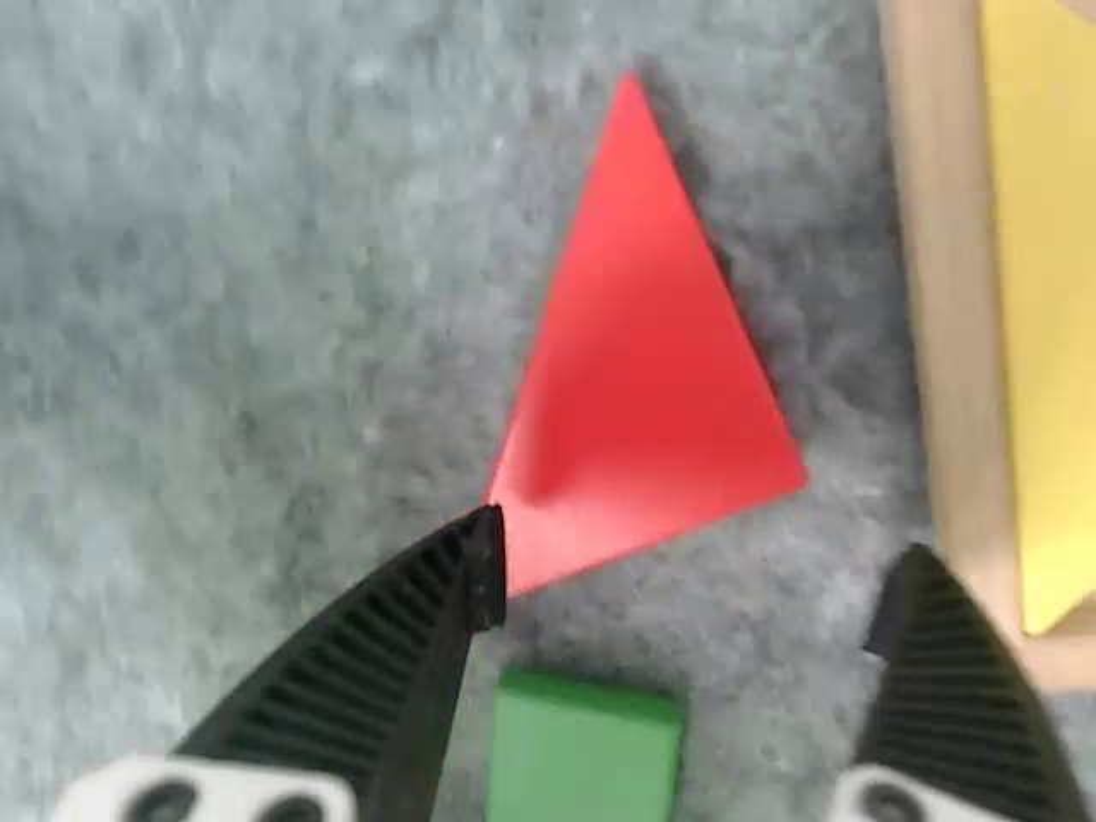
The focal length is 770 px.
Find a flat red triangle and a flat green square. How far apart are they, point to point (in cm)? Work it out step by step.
Flat red triangle: pixel (643, 375), depth: about 12.8 cm
Flat green square: pixel (584, 747), depth: about 14.4 cm
Offset in the image plane: about 6.9 cm
Depth offset = 14.4 - 12.8 = 1.6 cm
Straight-line distance = sqrt(offset in the image plane^2 + depth offset^2) = sqrt(6.9^2 + 1.6^2) = 7.1 cm
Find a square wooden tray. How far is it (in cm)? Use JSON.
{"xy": [944, 307], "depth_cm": 11.4}
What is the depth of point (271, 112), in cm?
13.3
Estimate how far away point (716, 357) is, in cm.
12.4
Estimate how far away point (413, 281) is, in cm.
13.6
